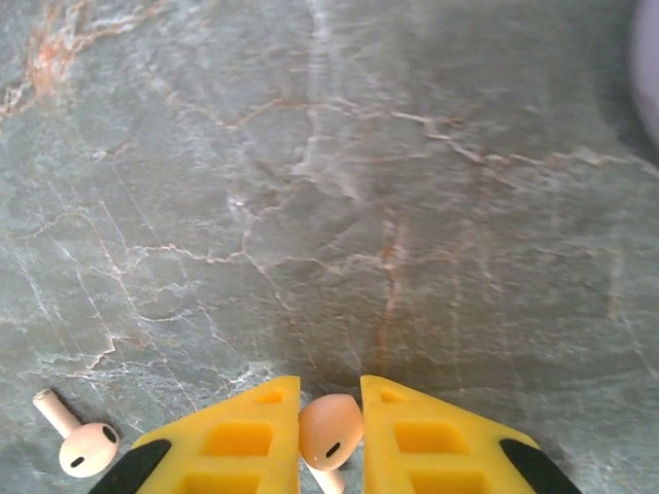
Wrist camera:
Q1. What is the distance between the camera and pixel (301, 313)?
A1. about 9.1 centimetres

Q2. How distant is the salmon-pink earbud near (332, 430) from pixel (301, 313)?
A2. about 2.6 centimetres

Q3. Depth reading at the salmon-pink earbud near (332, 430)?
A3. about 8.7 centimetres

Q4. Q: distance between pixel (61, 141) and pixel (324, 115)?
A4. about 6.6 centimetres

